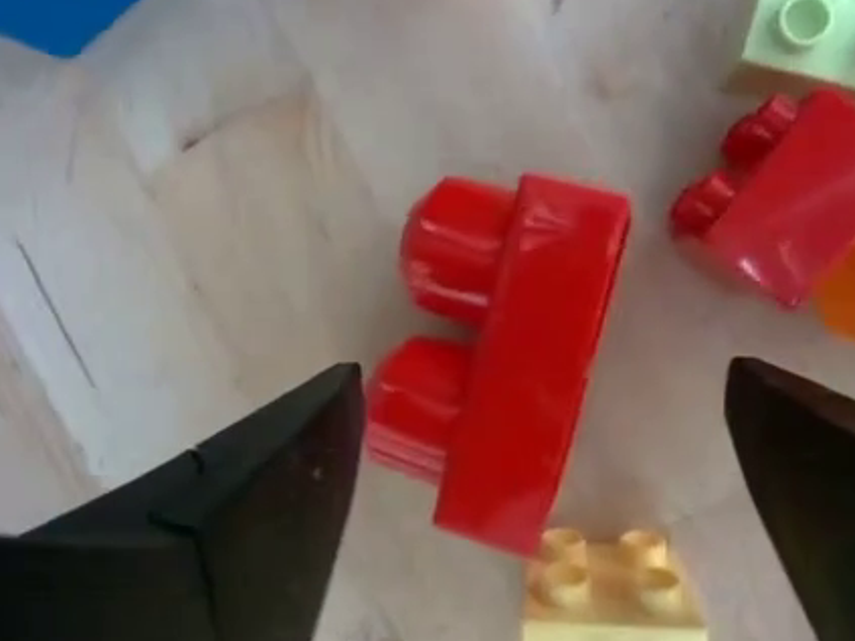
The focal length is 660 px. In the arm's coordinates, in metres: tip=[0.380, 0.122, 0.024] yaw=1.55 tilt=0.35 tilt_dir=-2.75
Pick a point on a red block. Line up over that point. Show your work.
Red block: at (502, 387)
Going straight down, the gripper lands at: (563, 395)
Error right in the image ~ -0.010 m
Error up in the image ~ 0.001 m
Image right, in the arm's axes = (cos(yaw), sin(yaw)) = (cos(1.55), sin(1.55)) = (0.021, 1.000)
Image up, in the arm's axes = (-sin(yaw), cos(yaw)) = (-1.000, 0.021)
Move = error right * image right + error up * image up = -0.010 * (0.021, 1.000) + 0.001 * (-1.000, 0.021) = (-0.001, -0.010) m
Target = tip + move = (0.380, 0.122) + (-0.001, -0.010) = (0.379, 0.112) m
Distance to move = sqrt((-0.001)**2 + (-0.010)**2) = 0.010 m
Already lined up (within 0.02 m)? 0.010 < 0.02, so yes
